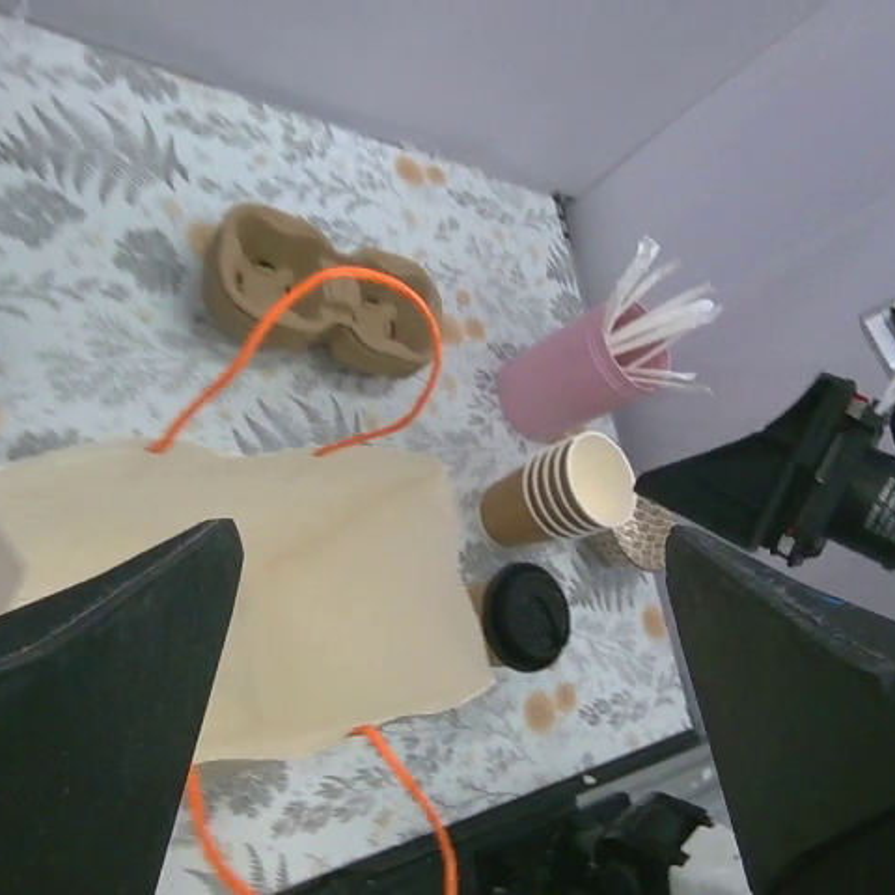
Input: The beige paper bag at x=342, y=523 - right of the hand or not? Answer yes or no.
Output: No.
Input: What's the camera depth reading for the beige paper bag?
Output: About 13.4 inches.
